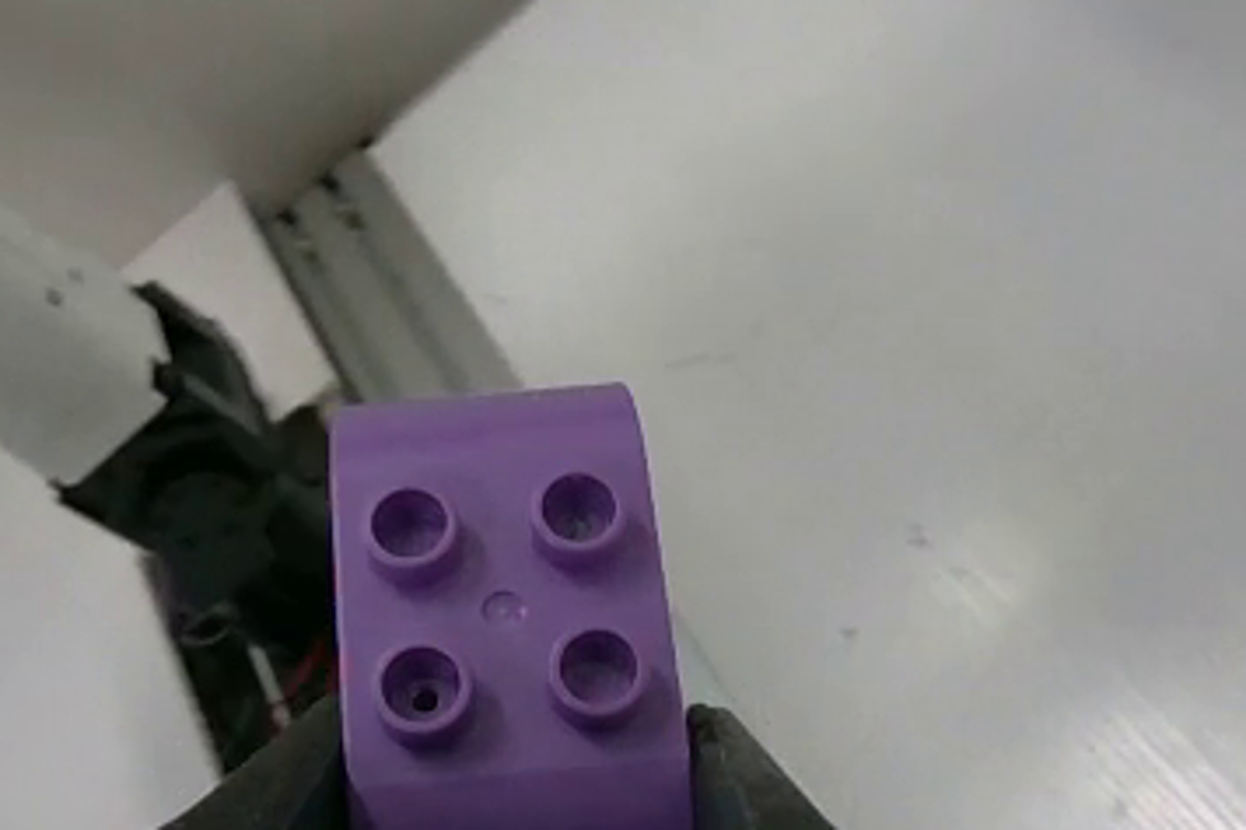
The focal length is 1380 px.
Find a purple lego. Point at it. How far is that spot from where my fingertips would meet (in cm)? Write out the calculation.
Where the fingertips would meet: at (526, 738), depth ≈ 14.9 cm
Purple lego: at (505, 632), depth ≈ 13.4 cm
Forward = object depth − fingertip depth = 13.4 − 14.9 = -1.5 cm
Right of the fingertips ≈ -0.1 cm
Down from the fingertips ≈ -1.2 cm
Total distance = √(forward² + right² + down²) = √((-1.5)² + (-0.1)² + (-1.2)²) = 1.9 cm
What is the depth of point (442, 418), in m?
0.146
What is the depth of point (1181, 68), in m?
0.492
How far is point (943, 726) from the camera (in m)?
0.430
